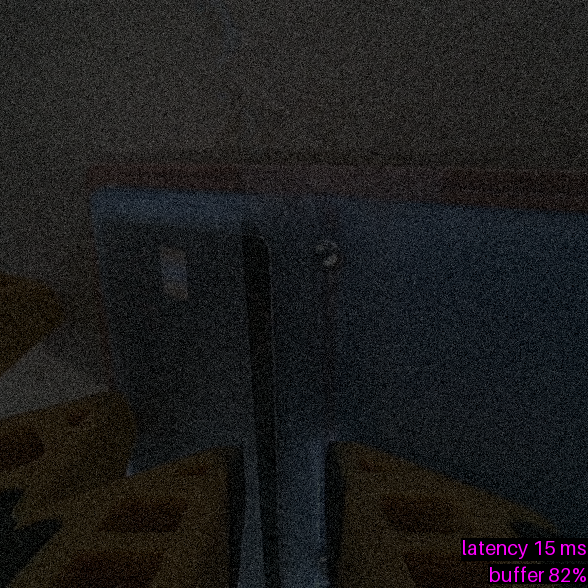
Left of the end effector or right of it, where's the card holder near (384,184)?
right
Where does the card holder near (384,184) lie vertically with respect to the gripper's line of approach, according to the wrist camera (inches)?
2.0 in up
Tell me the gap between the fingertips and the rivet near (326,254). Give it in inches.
1.6 in
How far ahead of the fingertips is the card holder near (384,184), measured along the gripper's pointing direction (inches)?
0.6 in
